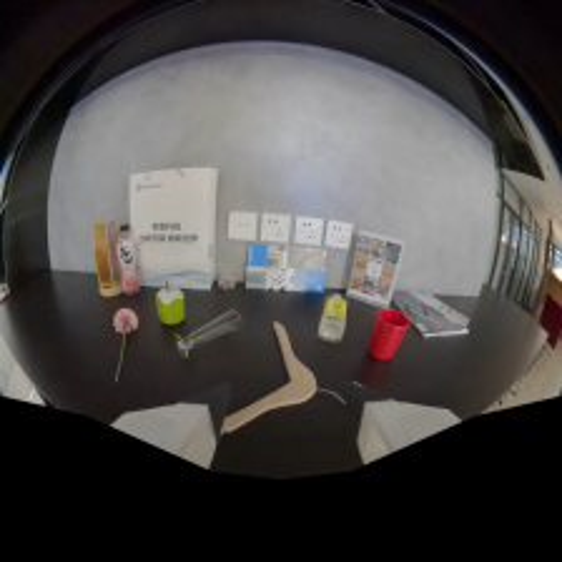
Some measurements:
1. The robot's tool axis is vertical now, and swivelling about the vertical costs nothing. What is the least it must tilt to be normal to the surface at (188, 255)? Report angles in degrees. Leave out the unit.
87
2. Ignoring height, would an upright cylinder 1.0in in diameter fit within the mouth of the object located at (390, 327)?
yep
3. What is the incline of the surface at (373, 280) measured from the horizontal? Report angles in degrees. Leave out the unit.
87
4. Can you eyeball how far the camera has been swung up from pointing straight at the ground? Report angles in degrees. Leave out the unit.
68
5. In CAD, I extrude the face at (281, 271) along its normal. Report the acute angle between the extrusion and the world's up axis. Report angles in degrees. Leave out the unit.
71
